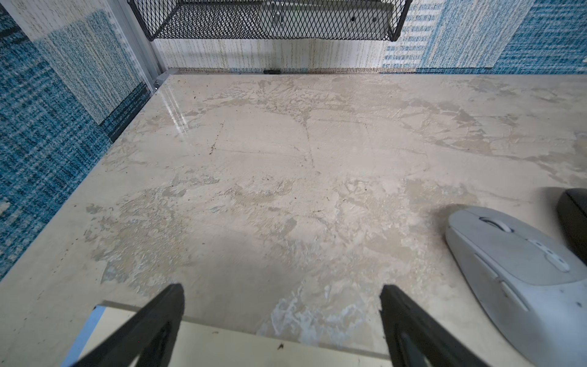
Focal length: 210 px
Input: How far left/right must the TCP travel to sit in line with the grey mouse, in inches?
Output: 5.8 inches right
